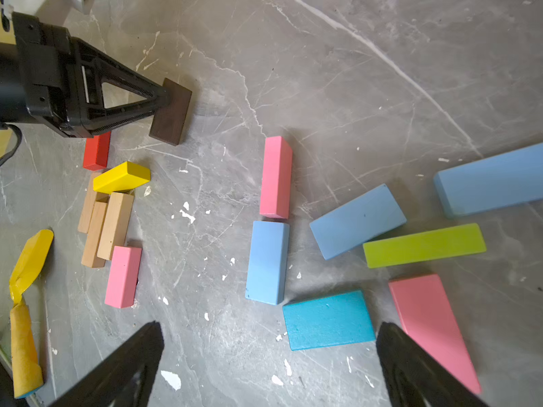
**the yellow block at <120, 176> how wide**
I'd say 3.2 cm.

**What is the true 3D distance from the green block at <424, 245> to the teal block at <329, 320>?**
About 7.6 cm, straight-line.

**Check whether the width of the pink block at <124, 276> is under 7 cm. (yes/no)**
yes

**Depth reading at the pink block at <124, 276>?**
Roughly 24.9 cm from the viewpoint.

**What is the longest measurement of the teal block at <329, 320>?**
It comes to about 5.8 cm.

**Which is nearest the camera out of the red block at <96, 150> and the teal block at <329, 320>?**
The teal block is the nearer one.

